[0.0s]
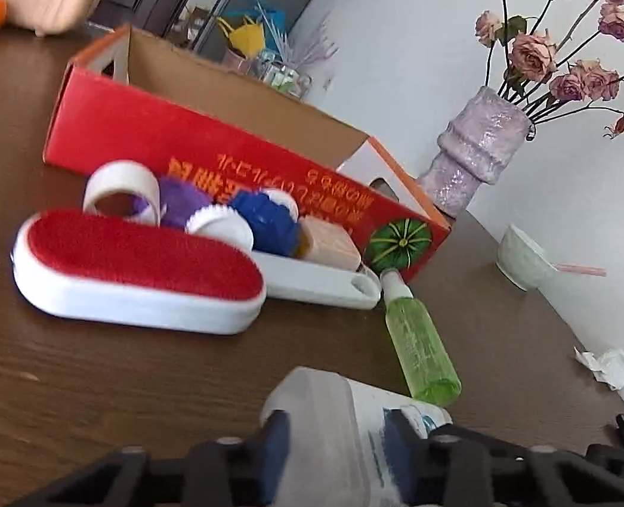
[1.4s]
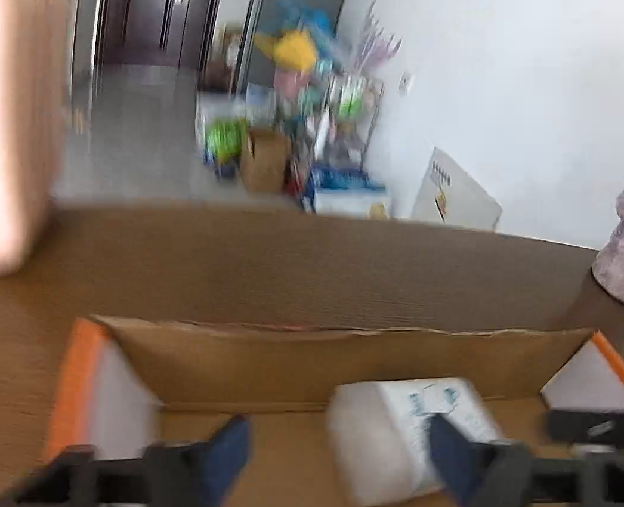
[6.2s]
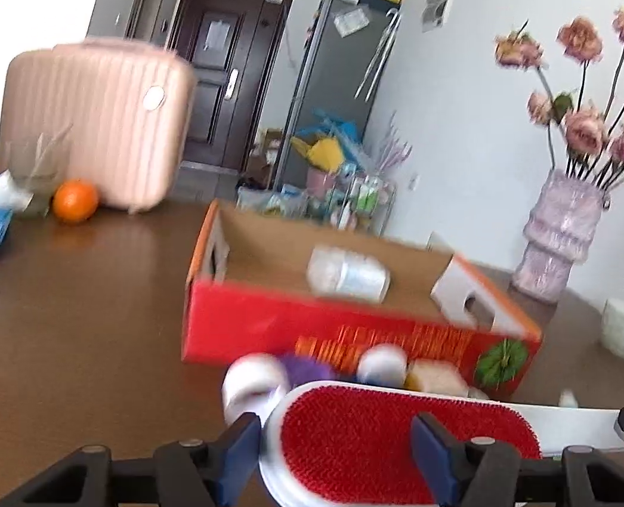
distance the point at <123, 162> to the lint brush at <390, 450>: 583 mm.
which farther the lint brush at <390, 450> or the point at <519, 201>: The point at <519, 201>.
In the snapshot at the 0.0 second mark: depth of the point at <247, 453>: 96 mm.
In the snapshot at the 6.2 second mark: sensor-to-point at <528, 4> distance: 1289 mm.
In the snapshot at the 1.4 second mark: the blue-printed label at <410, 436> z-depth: 202 mm.
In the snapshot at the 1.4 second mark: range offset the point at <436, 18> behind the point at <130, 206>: 1031 mm.
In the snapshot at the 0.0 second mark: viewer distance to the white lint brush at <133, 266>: 186 mm.
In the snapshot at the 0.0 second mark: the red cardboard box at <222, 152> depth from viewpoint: 290 mm.
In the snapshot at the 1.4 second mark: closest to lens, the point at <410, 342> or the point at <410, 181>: The point at <410, 342>.
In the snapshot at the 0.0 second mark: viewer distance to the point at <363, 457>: 133 mm.
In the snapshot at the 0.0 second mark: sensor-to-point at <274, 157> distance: 301 mm.
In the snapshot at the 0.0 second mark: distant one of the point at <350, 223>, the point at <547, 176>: The point at <547, 176>.
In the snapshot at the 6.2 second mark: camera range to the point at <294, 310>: 332 mm.
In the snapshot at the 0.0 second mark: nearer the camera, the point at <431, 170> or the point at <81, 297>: The point at <81, 297>.
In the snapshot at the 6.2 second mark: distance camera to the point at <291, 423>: 135 mm.
